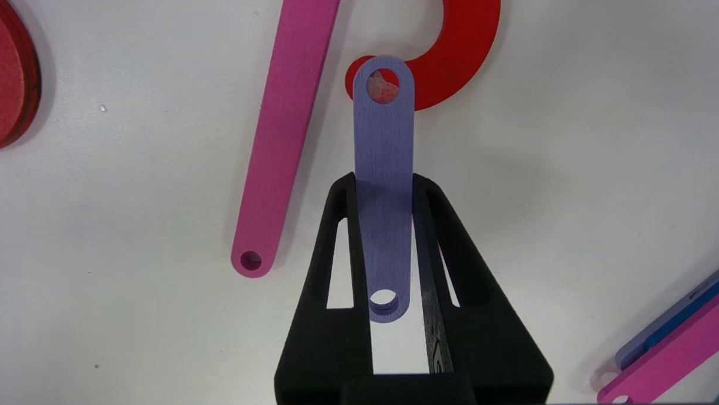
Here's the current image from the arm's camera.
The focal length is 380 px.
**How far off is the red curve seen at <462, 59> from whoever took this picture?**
Approx. 13.5 cm

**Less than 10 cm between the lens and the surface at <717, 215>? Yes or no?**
No

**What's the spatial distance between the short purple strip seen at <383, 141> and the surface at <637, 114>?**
Approx. 10.7 cm

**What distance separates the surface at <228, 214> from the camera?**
Approx. 16.2 cm

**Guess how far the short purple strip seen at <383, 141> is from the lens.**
Approx. 11.2 cm

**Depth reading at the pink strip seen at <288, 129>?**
Approx. 14.6 cm

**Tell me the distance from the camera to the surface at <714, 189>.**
Approx. 15.5 cm

